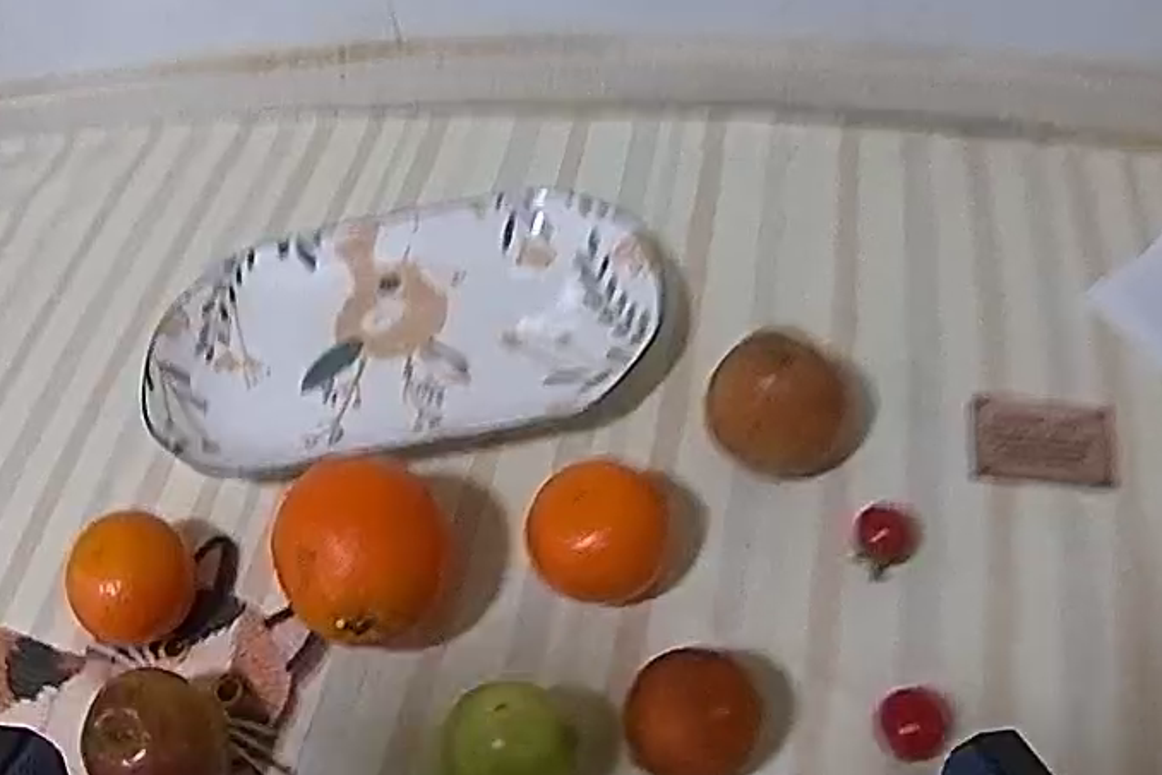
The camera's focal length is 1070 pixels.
I'm trying to tell which is farther from the camera, the plate @ <463, 319> or the small red tomato @ <910, 722>.
plate
Figure out the length of the plate @ <463, 319>. Report lengths in centimetres. A rough figure will do. Digits only.
28
Could you tell me whether the orange @ <357, 544> would fit into a gap 10 cm wide? (yes/no)
Yes
Estimate the real-world distance between the orange @ <357, 544> and the small red tomato @ <910, 722>. Report lengths in centimetres. A rough figure will do. Digits only.
23
